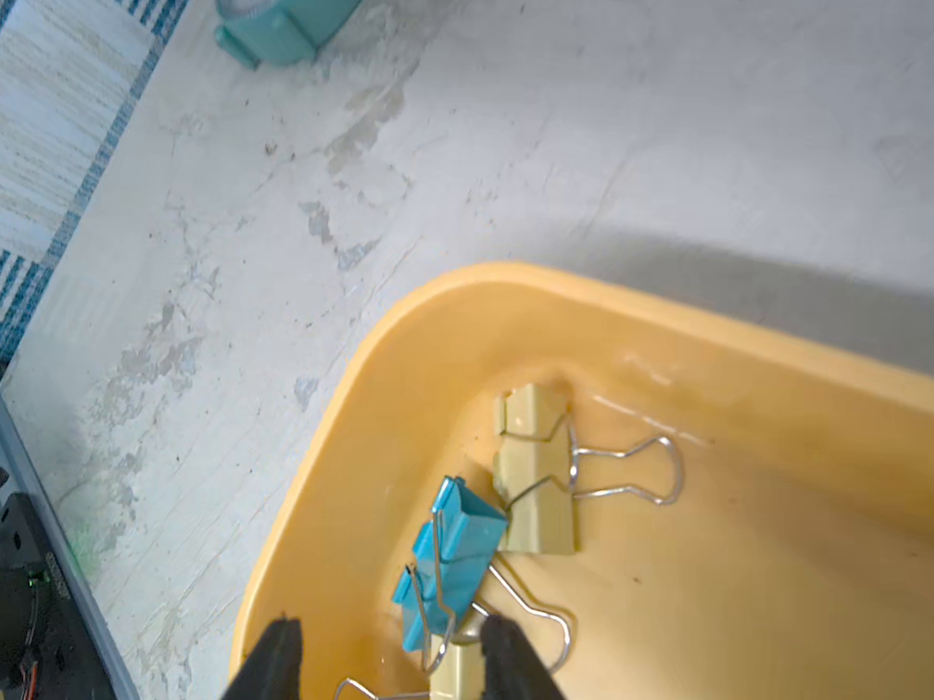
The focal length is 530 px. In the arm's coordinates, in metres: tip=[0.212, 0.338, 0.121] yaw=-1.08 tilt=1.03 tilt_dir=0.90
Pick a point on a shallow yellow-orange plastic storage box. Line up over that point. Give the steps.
Shallow yellow-orange plastic storage box: at (865, 643)
Spot straight below the gripper: (567, 642)
Offset right in the picture ≈ 0.076 m
Offset up in the picture ≈ 0.002 m
Picture right, in the arm's axes = (cos(yaw), sin(yaw)) = (cos(-1.08), sin(-1.08)) = (0.471, -0.882)
Picture up, in the arm's axes = (-sin(yaw), cos(yaw)) = (0.882, 0.471)
Move = offset right × picture right + offset up × picture up = 0.076 × (0.471, -0.882) + 0.002 × (0.882, 0.471) = (0.038, -0.066) m
New position = tip + move = (0.212, 0.338) + (0.038, -0.066) = (0.250, 0.272) m
Distance to move = √(0.038² + (-0.066)²) = 0.076 m
Already lined up (within 0.02 m)? 0.076 ≥ 0.02, so no
